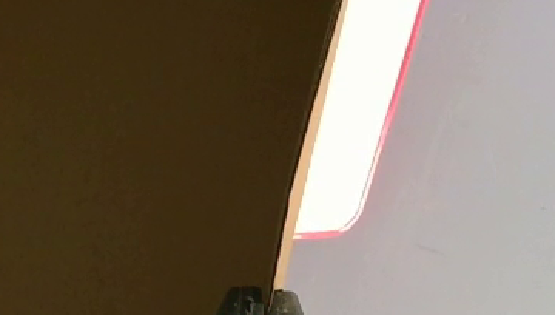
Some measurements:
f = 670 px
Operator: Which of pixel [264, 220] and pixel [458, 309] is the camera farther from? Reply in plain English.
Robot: Out of pixel [264, 220] and pixel [458, 309], the one further from the camera is pixel [458, 309].
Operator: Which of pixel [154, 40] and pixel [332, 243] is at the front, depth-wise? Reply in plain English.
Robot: Of pixel [154, 40] and pixel [332, 243], the shallower in depth is pixel [154, 40].
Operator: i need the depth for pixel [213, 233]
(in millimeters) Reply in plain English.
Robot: In this image, the depth of pixel [213, 233] is roughly 179 millimeters.
